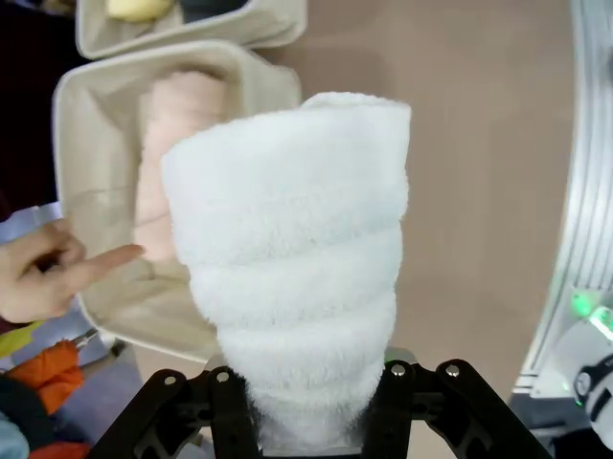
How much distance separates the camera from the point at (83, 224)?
~32.0 centimetres

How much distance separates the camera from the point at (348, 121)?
~7.9 centimetres

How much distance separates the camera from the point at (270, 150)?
~7.6 centimetres

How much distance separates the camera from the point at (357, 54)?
~32.5 centimetres

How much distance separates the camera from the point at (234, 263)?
~8.5 centimetres

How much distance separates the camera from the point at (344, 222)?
~8.4 centimetres

